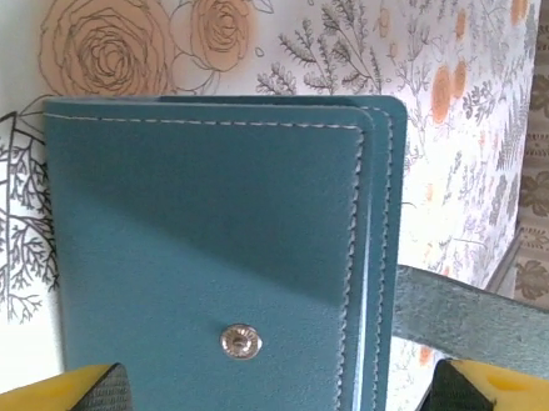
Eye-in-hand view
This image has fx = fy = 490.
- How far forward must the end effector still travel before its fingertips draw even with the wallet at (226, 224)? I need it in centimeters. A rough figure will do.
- 2 cm
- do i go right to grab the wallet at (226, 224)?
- Nope
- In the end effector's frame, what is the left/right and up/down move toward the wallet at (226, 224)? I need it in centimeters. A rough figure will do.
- Left 1 cm, then up 2 cm
